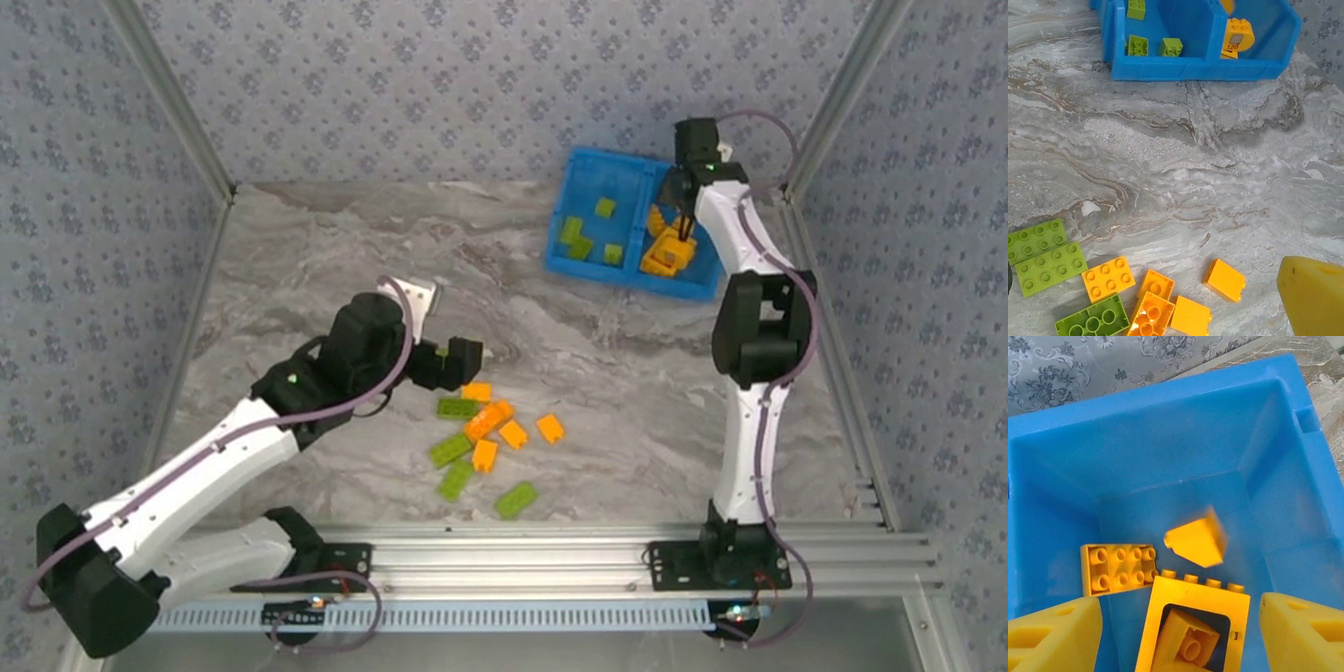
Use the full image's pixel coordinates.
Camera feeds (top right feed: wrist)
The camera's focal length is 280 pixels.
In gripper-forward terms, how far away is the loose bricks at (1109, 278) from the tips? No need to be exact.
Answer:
The fingertips would draw level with the loose bricks at (1109, 278) after a forward move of 13 cm.
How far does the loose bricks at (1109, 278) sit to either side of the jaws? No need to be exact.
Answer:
Seen from the wrist camera, the loose bricks at (1109, 278) are offset from the fingertips by 3 cm to the left.
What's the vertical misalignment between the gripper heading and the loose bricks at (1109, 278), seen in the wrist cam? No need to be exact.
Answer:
Aligning the fingers with the loose bricks at (1109, 278), as seen in the wrist camera, takes a vertical move of 15 cm down.
